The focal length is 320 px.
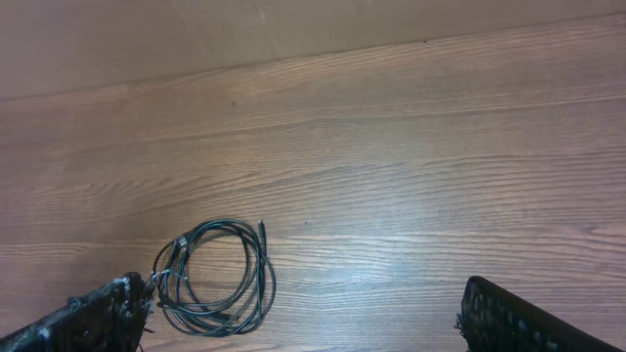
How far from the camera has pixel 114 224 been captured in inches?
24.32

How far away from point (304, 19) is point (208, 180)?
13.84 inches

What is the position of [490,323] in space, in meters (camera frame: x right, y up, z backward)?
(0.046, -0.038, -0.080)

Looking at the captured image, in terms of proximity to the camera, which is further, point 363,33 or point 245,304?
point 363,33

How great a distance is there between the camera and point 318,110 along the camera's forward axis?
2.009ft

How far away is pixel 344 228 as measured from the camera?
1.705 ft

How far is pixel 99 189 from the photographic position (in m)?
0.658

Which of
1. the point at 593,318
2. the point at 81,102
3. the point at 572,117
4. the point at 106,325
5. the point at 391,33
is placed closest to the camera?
the point at 106,325

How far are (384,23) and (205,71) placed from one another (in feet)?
1.307

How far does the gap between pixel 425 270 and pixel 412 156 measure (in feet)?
0.609

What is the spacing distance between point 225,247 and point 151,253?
147 millimetres

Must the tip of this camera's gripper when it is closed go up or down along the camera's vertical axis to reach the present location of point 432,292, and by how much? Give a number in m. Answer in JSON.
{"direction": "down", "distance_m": 0.137}

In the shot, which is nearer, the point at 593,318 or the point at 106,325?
the point at 106,325

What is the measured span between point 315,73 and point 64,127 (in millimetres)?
613

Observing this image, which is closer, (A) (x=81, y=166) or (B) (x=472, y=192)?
(B) (x=472, y=192)

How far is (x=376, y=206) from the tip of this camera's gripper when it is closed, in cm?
44.1

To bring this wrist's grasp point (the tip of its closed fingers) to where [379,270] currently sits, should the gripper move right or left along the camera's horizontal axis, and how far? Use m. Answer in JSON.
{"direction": "right", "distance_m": 0.106}

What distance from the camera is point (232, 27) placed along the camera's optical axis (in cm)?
60.6

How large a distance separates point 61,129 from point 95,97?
109 millimetres

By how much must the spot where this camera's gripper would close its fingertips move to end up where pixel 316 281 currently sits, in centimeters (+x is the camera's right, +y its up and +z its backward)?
(1.0, -13.3, -40.4)

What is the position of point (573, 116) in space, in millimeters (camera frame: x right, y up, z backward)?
(424, 93, -505)

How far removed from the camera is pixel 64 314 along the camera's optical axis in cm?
6.7

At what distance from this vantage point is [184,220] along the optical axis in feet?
1.931

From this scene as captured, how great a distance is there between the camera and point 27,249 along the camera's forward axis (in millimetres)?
641

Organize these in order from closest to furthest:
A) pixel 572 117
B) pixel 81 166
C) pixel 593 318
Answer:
pixel 593 318
pixel 572 117
pixel 81 166

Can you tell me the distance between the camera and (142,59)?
68.7cm

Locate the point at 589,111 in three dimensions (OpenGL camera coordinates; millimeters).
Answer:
(447, 100, -503)
